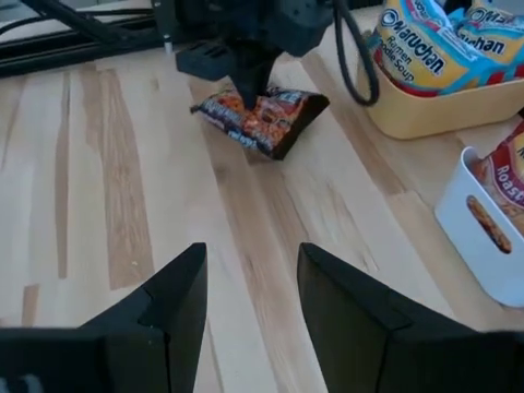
If you push the red-orange Maruchan packet seen at (520, 174) sideways from its left side, as seen from the camera, does it move away from the gripper or toward the gripper? away from the gripper
If crop_x is updated from the red-orange Maruchan packet seen at (520, 174)'s center x to the dark red-black packet seen at (265, 127)'s center x, does the crop move toward the left or right? left
Relative to the dark red-black packet seen at (265, 127), does the red-orange Maruchan packet seen at (520, 174) belong to the foreground or the background of the shot? the foreground
